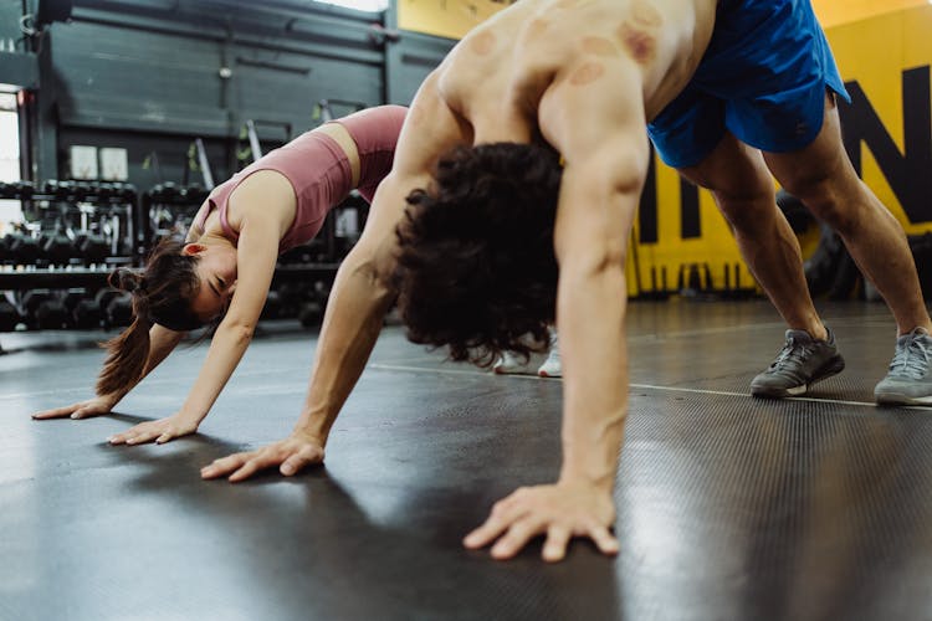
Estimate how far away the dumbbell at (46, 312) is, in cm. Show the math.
Opposite edges: (25, 309), (68, 309)
Real span ~ 29.0 cm
Apparent span = 68 - 25 = 43 px
Focal length ~ 790 px
Depth = focal length * real span / apparent span = 790 * 29.0 / 43 = 532.8 cm
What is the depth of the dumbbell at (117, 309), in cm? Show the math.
Opposite edges: (114, 290), (114, 328)
Real span ~ 25.5 cm
Apparent span = 328 - 290 = 38 px
Depth = focal length * real span / apparent span = 790 * 25.5 / 38 = 530.1 cm
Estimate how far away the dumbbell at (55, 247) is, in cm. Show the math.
Opposite edges: (41, 249), (75, 250)
Real span ~ 22.0 cm
Apparent span = sqrt((75 - 41)**2 + (250 - 249)**2) = 34 px
Depth = focal length * real span / apparent span = 790 * 22.0 / 34 = 511.2 cm
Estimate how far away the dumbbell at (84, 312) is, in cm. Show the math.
Opposite edges: (85, 290), (85, 329)
Real span ~ 26.3 cm
Apparent span = 329 - 290 = 39 px
Depth = focal length * real span / apparent span = 790 * 26.3 / 39 = 532.7 cm
